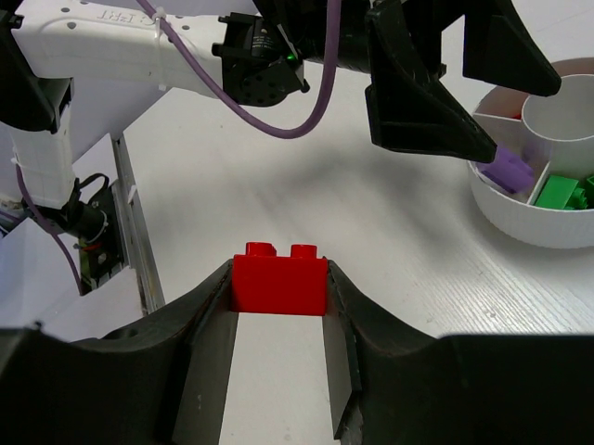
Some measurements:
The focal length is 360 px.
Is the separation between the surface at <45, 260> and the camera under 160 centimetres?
yes
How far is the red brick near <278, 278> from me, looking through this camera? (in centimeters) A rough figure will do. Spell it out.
twelve centimetres
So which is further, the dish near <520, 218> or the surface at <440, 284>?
the surface at <440, 284>
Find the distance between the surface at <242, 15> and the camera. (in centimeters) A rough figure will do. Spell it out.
thirty-four centimetres
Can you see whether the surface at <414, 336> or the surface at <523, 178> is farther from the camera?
the surface at <523, 178>
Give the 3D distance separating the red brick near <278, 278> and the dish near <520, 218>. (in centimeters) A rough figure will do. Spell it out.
twenty-five centimetres
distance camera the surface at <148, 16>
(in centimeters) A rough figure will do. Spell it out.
thirty-three centimetres
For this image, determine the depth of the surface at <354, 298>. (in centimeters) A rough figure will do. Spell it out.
ten centimetres
